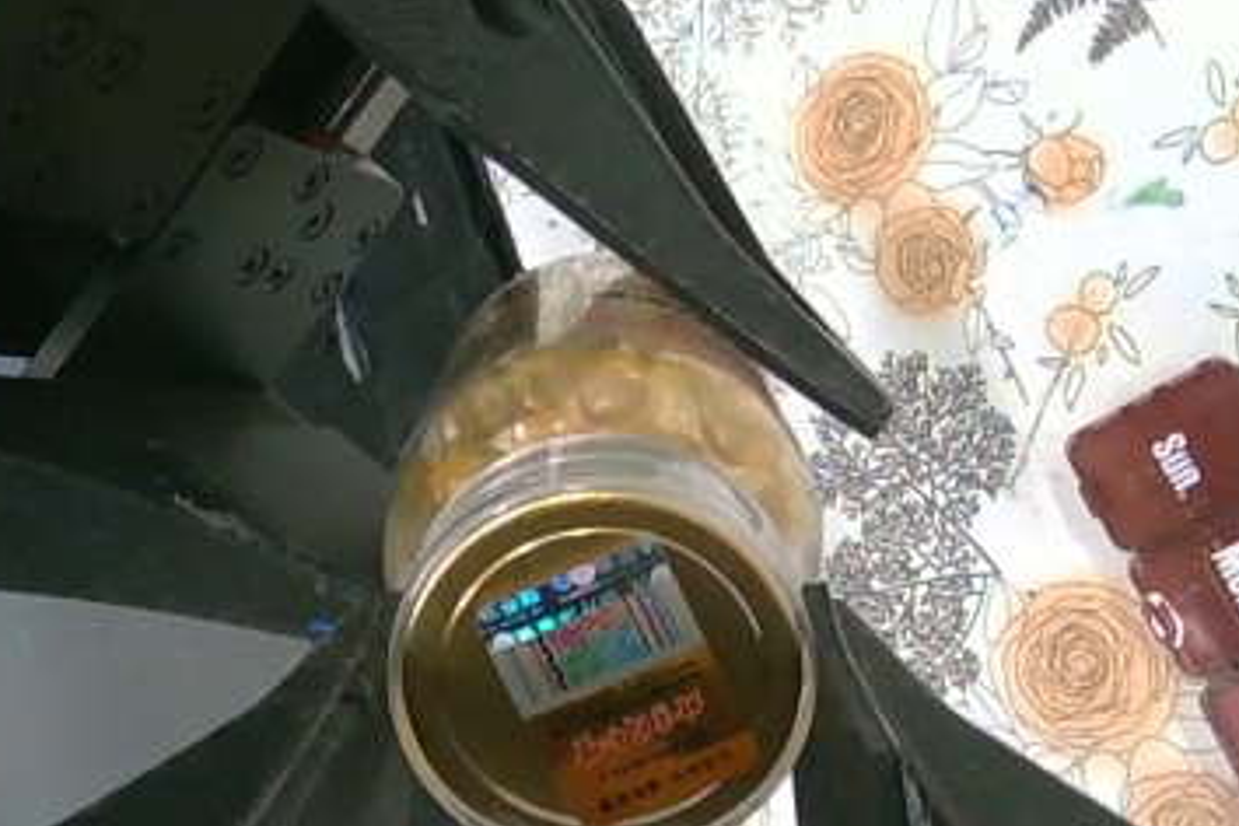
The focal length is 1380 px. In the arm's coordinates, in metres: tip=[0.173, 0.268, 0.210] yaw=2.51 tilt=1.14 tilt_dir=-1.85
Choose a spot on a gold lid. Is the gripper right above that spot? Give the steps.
Gold lid: at (596, 645)
Going straight down, the gripper lands at: (1144, 640)
Error right in the picture ≈ 0.014 m (measured in the arm's xy plane; from this camera angle, the point appears left of the landing spot)
Error up in the picture ≈ -0.002 m
Picture right, in the arm's axes = (cos(yaw), sin(yaw)) = (cos(2.51), sin(2.51)) = (-0.807, 0.590)
Picture up, in the arm's axes = (-sin(yaw), cos(yaw)) = (-0.590, -0.807)
Move = error right × picture right + error up × picture up = 0.014 × (-0.807, 0.590) + (-0.002) × (-0.590, -0.807) = (-0.010, 0.010) m
Target = tip + move = (0.173, 0.268) + (-0.010, 0.010) = (0.163, 0.278) m
Length of the move = √((-0.010)² + 0.010²) = 0.014 m
Lined up (within 0.02 m)? 0.014 < 0.02, so yes
